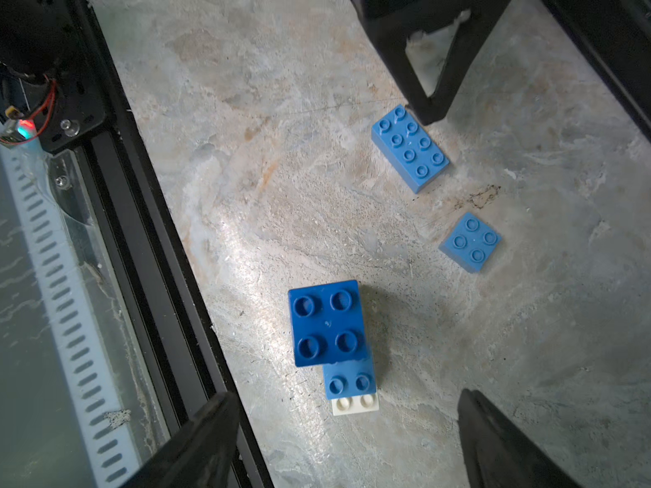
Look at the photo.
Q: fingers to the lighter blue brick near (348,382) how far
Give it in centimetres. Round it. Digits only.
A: 9
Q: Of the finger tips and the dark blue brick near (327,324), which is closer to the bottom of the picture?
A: the finger tips
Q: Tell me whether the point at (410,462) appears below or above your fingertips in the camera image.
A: below
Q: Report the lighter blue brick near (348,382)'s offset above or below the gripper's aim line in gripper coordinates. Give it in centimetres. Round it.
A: down by 6
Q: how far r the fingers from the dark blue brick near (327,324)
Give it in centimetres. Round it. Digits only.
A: 4
